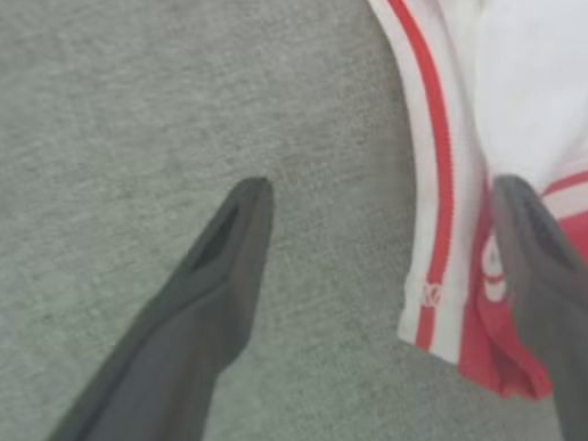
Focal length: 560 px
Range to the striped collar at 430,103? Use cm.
13.1
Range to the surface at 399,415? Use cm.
14.9
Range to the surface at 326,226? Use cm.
14.8
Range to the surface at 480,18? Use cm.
12.4
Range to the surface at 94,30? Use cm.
15.5
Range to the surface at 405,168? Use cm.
14.5
